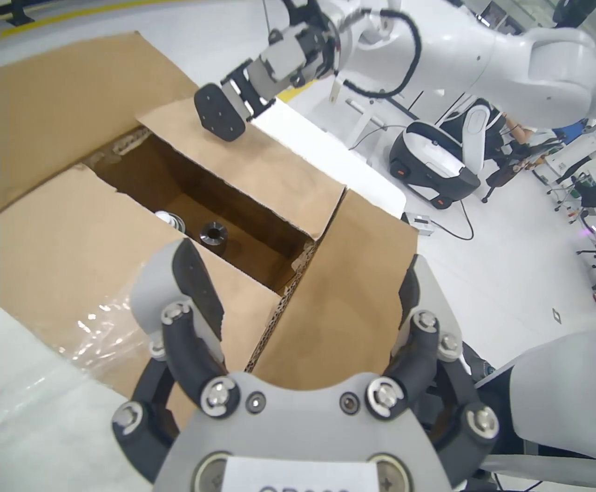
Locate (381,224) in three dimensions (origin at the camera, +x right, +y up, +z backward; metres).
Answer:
(0.103, 0.029, -0.297)

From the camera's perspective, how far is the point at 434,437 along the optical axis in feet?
0.212

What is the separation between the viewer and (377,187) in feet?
2.068

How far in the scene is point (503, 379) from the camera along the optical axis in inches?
19.79

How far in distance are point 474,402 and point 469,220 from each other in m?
2.370

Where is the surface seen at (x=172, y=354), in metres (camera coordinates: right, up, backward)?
(-0.041, -0.034, -0.068)

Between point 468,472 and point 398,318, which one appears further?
point 398,318

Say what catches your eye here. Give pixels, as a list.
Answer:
- small can [169,219]
- dark metal ring [213,233]

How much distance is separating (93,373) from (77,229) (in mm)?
111

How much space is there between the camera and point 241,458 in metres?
0.050

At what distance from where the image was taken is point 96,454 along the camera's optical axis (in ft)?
0.698

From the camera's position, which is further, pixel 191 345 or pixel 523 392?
pixel 523 392

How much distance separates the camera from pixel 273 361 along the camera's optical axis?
17.7 centimetres

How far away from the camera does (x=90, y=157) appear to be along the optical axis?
0.199m

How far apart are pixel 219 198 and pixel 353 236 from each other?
23.4 cm

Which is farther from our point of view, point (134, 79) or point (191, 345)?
point (134, 79)

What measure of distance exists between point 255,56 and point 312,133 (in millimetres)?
1891

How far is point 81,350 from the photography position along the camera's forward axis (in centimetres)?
13.7
